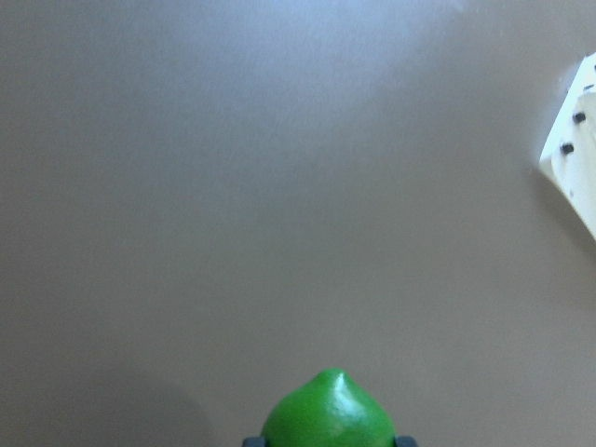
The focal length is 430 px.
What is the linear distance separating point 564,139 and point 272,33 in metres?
0.338

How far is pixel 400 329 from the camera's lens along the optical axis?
0.270 meters

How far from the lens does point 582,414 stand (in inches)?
14.27

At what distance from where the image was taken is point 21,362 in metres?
0.165

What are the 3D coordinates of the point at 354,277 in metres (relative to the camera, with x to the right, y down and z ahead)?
(0.034, 0.031, 0.260)

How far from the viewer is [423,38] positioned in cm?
35.5

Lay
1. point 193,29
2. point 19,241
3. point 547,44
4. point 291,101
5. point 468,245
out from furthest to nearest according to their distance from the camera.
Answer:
point 547,44
point 468,245
point 291,101
point 193,29
point 19,241

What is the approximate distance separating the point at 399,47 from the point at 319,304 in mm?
214

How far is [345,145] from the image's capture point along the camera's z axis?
28.0 centimetres

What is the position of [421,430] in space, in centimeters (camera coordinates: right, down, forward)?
(7.4, 12.4, 26.0)

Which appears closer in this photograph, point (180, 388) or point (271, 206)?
point (180, 388)

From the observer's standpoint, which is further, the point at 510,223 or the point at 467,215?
the point at 510,223

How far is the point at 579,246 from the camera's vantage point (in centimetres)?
41.8

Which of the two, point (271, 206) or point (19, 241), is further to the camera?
point (271, 206)

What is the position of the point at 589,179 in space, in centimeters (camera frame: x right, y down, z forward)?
(30.5, -4.8, 45.0)

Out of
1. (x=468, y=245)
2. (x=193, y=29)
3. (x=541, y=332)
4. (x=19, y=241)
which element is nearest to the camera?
(x=19, y=241)

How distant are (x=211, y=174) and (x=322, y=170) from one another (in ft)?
0.238

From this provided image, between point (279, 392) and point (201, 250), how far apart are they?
82 mm

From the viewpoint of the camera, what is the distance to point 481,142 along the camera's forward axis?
14.41 inches

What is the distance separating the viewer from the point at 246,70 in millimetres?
251

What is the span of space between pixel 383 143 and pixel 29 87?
209 mm

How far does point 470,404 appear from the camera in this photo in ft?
0.948
